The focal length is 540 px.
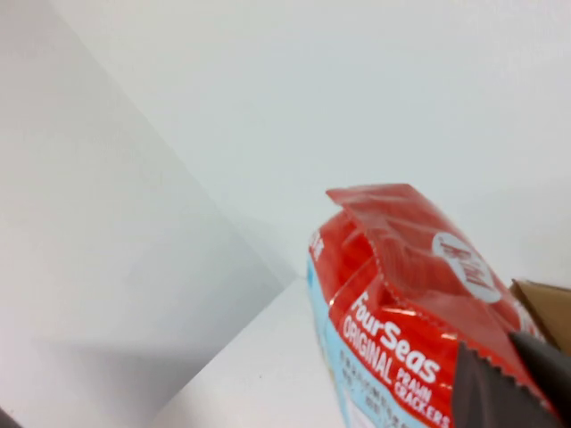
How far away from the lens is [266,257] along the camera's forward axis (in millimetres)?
1266

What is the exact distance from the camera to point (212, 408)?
3.482ft

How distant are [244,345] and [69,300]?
41.2 centimetres

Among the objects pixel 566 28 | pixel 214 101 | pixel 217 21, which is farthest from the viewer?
pixel 214 101

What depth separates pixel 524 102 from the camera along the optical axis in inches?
17.97

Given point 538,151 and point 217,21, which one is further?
point 217,21

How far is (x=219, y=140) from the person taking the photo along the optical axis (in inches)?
40.31

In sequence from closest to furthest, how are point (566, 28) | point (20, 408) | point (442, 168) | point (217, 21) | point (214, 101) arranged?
point (566, 28) < point (442, 168) < point (217, 21) < point (214, 101) < point (20, 408)

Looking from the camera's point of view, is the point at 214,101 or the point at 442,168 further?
the point at 214,101

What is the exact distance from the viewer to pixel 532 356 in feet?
0.335

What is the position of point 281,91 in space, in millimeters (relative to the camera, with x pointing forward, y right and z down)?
(746, -3, -185)

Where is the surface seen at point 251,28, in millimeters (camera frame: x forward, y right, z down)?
(707, -42, -257)

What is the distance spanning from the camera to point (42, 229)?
1.194 m

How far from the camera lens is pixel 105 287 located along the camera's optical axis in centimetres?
125.7

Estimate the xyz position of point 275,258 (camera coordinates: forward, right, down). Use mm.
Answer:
(1226, -18, 73)

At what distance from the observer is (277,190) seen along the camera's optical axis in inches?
37.99

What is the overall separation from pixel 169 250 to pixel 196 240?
0.231 ft

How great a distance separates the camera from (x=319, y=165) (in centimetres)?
79.0

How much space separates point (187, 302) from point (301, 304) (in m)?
0.322

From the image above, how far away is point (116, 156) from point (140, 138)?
0.069 metres

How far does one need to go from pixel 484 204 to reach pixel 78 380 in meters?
1.037

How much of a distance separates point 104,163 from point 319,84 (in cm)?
72.1

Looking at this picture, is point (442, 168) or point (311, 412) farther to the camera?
point (311, 412)
